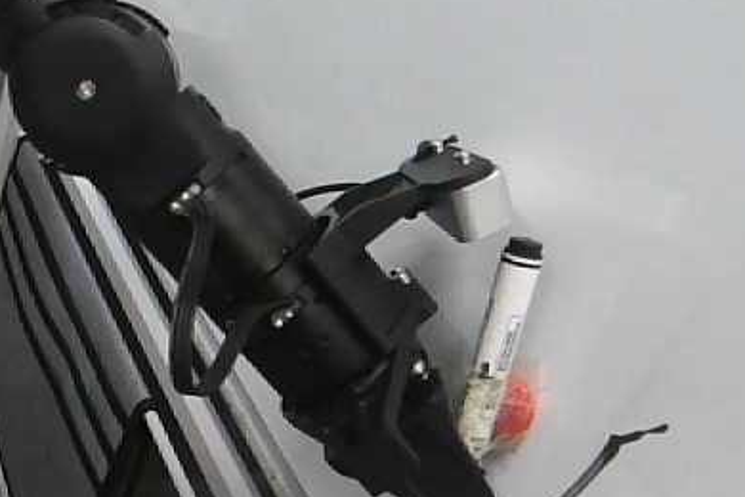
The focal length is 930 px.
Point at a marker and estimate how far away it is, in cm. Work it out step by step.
Position in the image: (522, 262)
Edges: (469, 451), (527, 239)
Size in the image = √((527 − 469)² + (451 − 239)²) = 220 px
Actual size ≈ 8.8 cm
Distance = focal length × actual size / size in the image = 930 × 8.8 / 220 = 37.2 cm
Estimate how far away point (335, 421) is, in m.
0.345
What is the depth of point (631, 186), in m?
0.339
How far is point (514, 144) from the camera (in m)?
0.385
